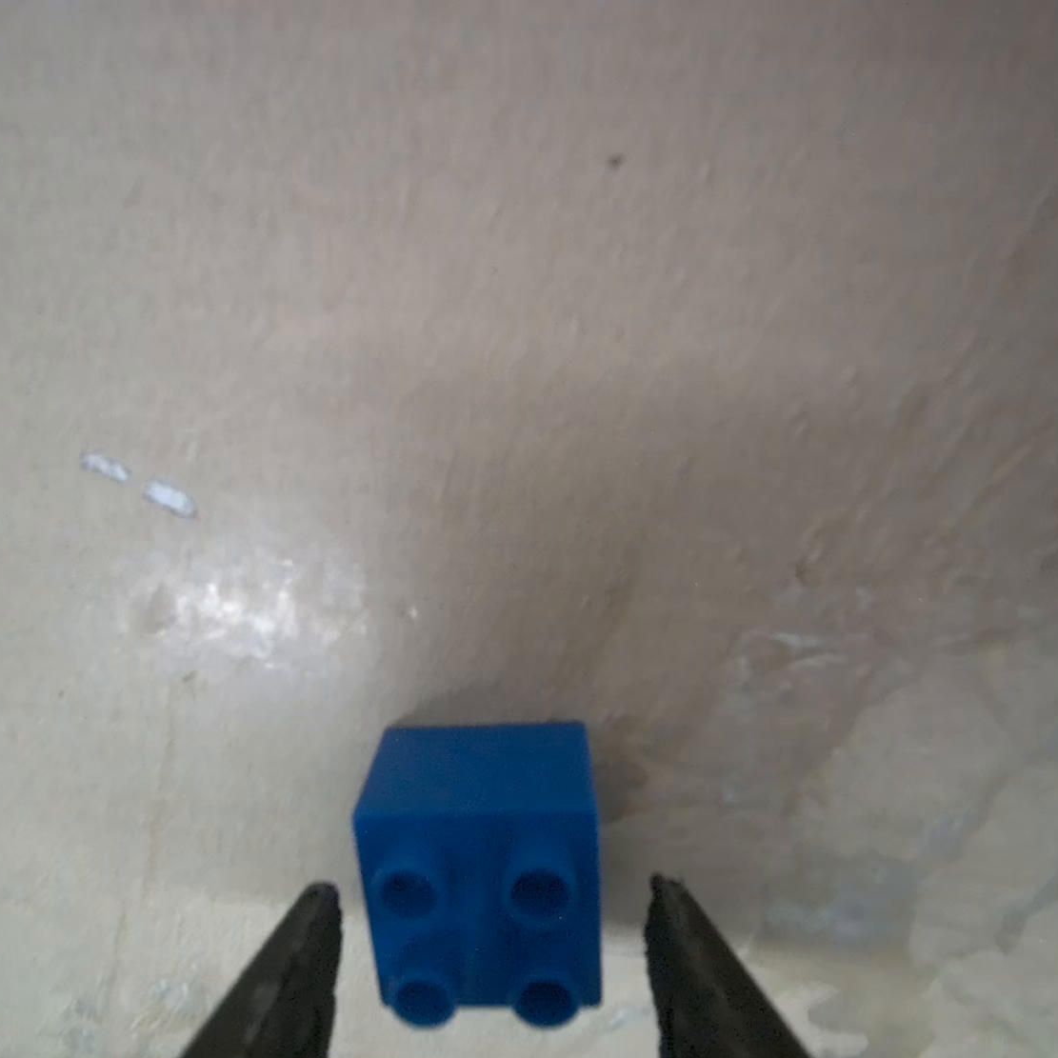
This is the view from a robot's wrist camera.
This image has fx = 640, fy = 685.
(1) What gripper opening do I need for the tall blue lego at [477, 819]? Use a full sentence.
Solution: The tall blue lego at [477, 819] measures 3.0 cm across.
(2) I'd like the distance from the camera to the tall blue lego at [477, 819]. Use a full sentence.
Solution: In this image, the depth of the tall blue lego at [477, 819] is roughly 8.1 cm.
